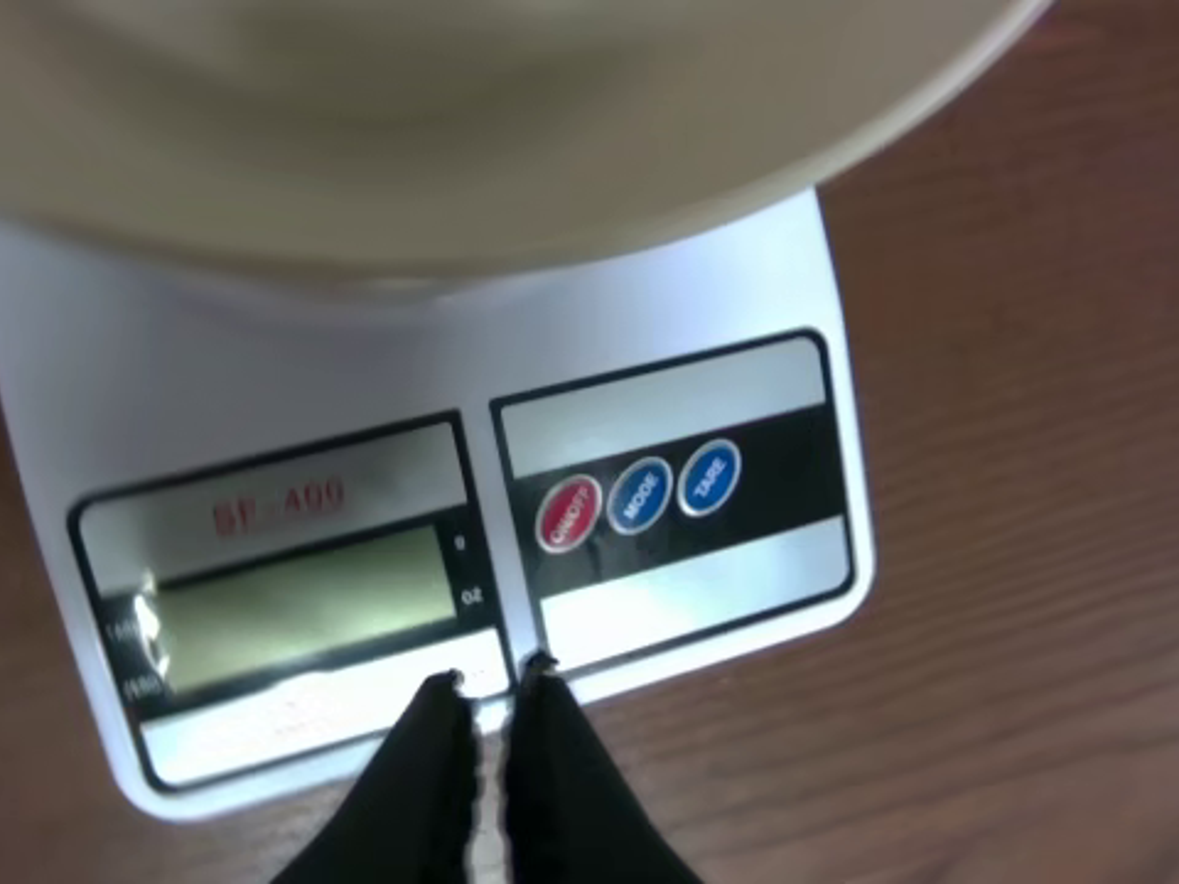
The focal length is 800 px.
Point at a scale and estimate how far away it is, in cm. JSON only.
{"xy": [374, 494], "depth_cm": 14.0}
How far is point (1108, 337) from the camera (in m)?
0.191
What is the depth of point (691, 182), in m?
0.072
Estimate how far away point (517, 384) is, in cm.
14.3
